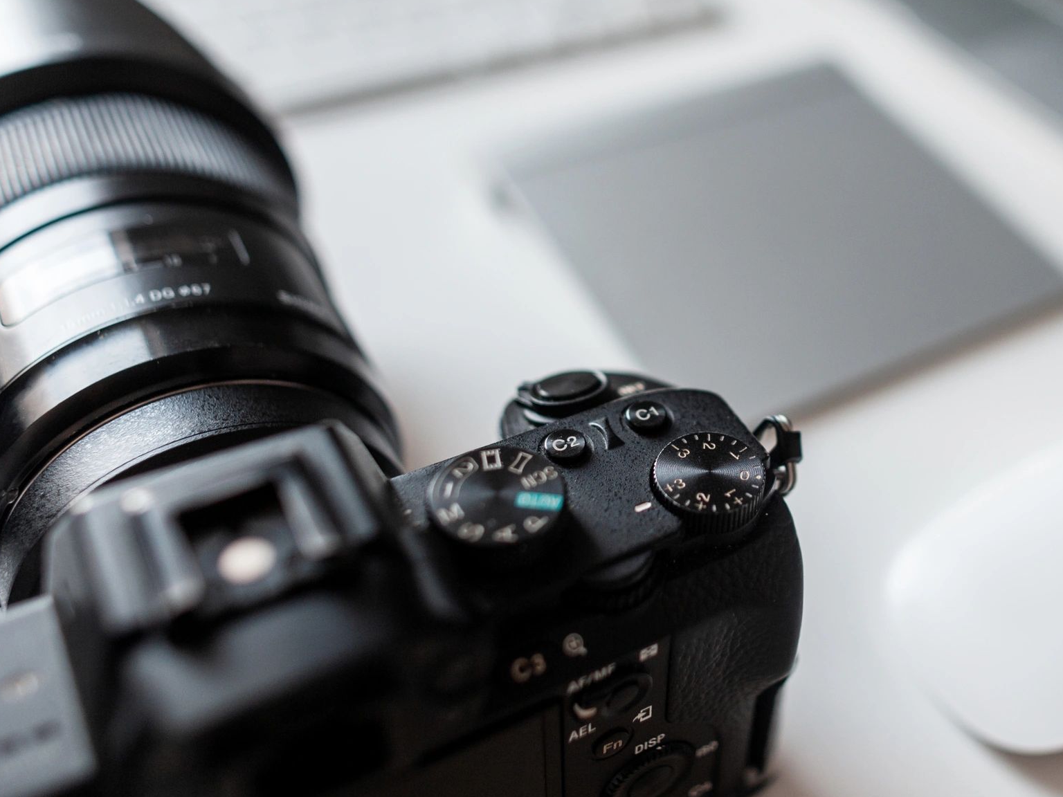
The distance from the camera to the lens zoom ring @ x=55, y=160 comes out to 33 cm.
The distance from the camera to the camera mode dial @ x=498, y=502 comes out to 26 cm.
A gripper closing on the camera mode dial @ x=498, y=502 needs an opening of about 2 cm.
The estimated distance from the camera mode dial @ x=498, y=502 to the lens zoom ring @ x=55, y=160 is 15 cm.
